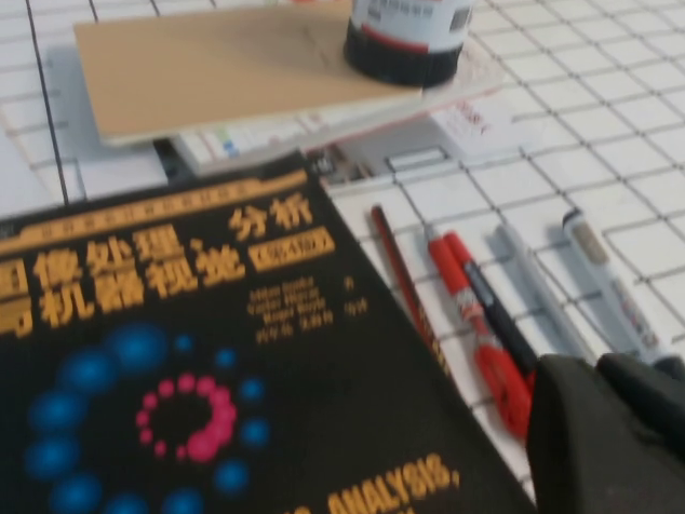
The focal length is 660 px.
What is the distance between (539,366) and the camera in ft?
0.38

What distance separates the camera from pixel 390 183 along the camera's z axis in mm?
420

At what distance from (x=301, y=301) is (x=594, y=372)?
0.21 meters

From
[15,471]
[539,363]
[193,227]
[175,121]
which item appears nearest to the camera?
[539,363]

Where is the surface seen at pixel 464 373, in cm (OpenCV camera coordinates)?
(5.9, 5.7, 31.9)

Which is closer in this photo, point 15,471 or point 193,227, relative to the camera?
point 15,471

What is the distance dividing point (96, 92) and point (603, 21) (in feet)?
1.45

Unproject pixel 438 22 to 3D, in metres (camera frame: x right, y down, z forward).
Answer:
(0.061, -0.151, 0.426)

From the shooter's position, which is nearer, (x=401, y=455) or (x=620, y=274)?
(x=401, y=455)

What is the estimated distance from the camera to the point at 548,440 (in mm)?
107

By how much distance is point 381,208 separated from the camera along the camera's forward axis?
1.296ft

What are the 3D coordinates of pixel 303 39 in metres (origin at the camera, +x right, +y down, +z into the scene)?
(-0.029, -0.162, 0.493)

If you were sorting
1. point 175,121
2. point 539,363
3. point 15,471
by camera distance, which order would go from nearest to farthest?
point 539,363 < point 15,471 < point 175,121

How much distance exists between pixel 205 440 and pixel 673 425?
194mm

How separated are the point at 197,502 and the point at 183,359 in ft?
0.21

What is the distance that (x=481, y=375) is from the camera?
31.9 cm

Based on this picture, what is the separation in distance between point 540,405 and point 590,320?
0.25m

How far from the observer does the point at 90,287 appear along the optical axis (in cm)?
30.1

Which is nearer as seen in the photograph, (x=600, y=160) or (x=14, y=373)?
(x=14, y=373)

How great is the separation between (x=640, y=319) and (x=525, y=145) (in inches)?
6.51

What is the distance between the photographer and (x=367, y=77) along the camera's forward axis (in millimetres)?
461

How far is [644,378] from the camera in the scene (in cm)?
10.2

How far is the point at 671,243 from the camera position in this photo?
394mm
